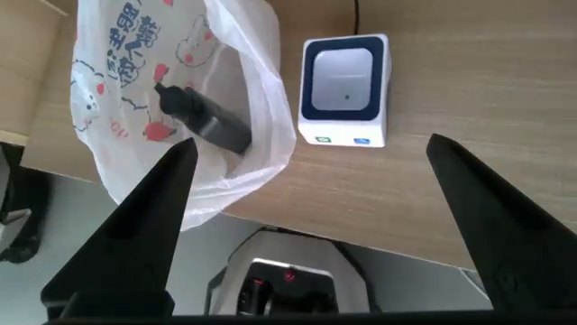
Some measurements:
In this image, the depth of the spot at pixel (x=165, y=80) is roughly 450 millimeters.
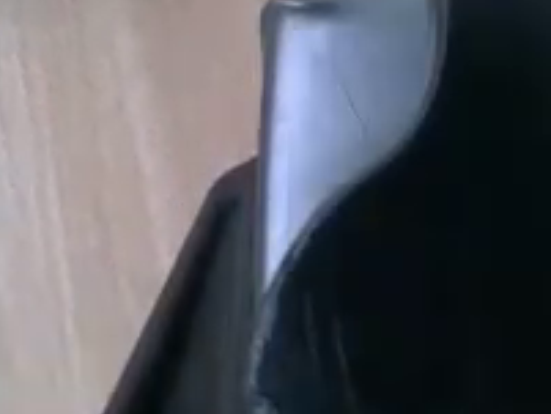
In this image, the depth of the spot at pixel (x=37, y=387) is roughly 362 millimeters.
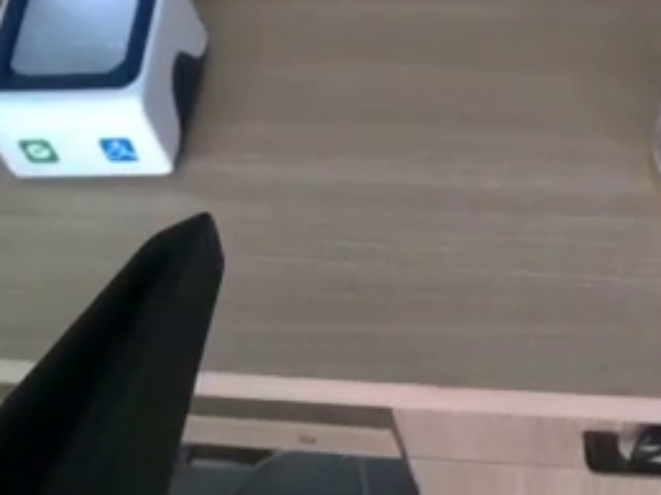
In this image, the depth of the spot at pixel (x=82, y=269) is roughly 476 millimeters.
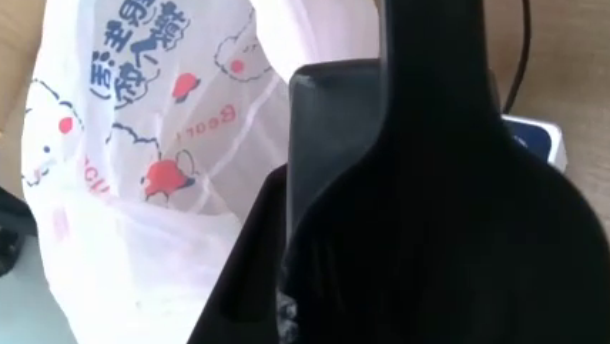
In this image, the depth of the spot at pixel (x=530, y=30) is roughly 346 millimeters.
